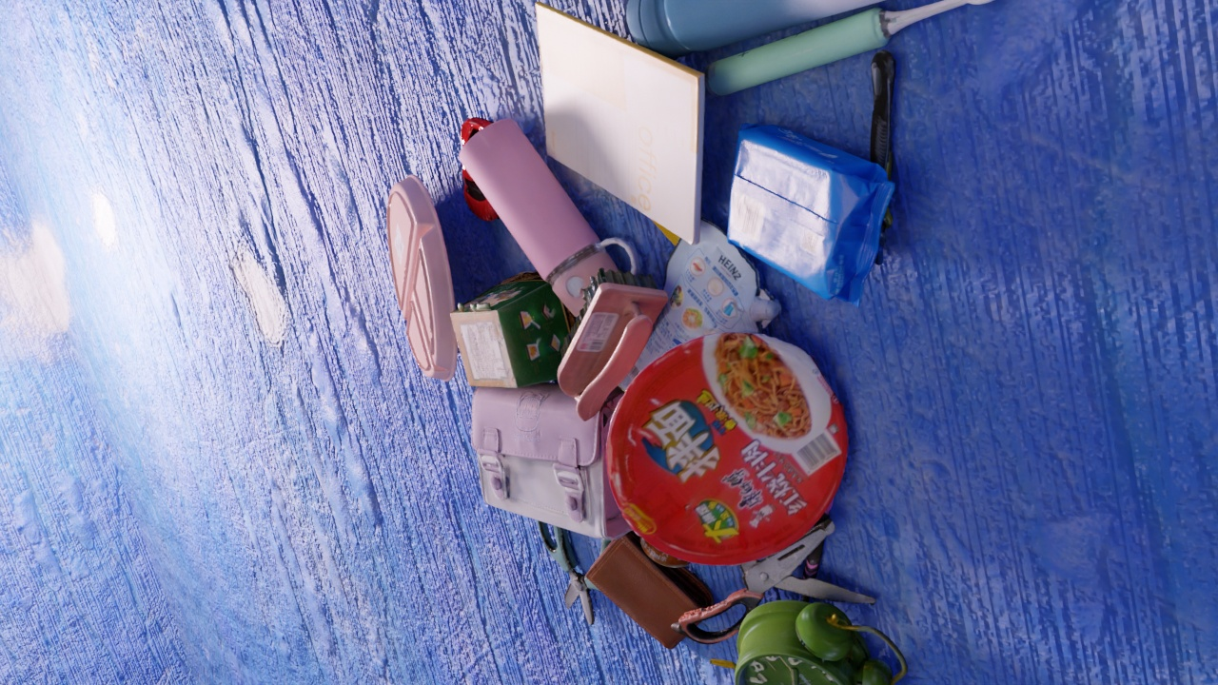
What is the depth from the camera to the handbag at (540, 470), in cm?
90.2
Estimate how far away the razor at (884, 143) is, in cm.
60.5
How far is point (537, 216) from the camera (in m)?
0.780
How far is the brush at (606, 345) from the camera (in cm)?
77.0
